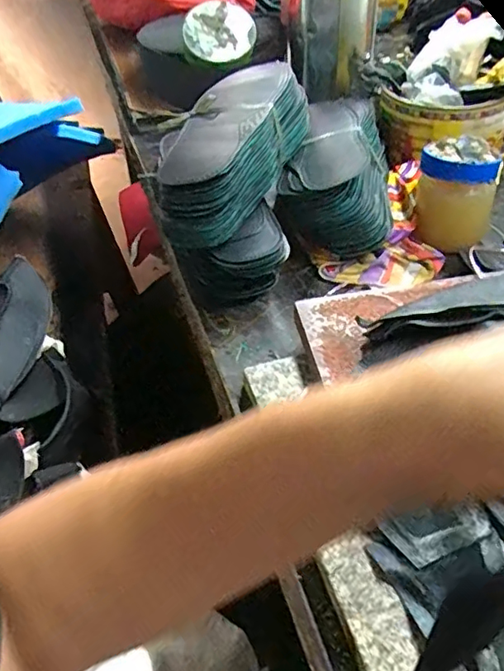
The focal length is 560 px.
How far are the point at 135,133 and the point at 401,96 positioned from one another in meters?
0.39

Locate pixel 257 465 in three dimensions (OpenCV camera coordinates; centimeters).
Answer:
(0.2, 4.5, 19.5)

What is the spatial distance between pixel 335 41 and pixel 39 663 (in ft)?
2.74

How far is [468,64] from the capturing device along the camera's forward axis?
67.6cm

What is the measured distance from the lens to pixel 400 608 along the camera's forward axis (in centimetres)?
32.5

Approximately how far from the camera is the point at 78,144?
95.7 cm

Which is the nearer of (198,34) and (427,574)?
(427,574)

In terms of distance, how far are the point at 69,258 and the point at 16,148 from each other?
33.7 centimetres

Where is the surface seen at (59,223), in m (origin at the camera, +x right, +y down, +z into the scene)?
(-0.400, -0.234, 1.156)

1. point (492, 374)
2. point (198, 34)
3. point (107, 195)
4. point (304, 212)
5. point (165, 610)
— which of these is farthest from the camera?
point (107, 195)

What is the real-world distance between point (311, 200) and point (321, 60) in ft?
1.29

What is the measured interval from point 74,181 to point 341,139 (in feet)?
2.64

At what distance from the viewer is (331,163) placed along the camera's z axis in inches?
22.26

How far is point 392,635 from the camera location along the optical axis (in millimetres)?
314

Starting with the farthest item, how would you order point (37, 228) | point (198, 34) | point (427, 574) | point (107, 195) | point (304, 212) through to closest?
point (107, 195) > point (37, 228) > point (198, 34) > point (304, 212) > point (427, 574)

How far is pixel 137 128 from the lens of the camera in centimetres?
82.7

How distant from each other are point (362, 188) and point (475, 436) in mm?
443

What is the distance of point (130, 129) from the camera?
82.4 centimetres

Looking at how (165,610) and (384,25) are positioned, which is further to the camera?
(384,25)

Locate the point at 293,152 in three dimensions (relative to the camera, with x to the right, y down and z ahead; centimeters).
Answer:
(4.5, -20.0, 61.2)

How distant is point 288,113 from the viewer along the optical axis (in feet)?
1.94

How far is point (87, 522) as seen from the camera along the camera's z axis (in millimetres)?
234

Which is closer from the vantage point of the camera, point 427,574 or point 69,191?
point 427,574
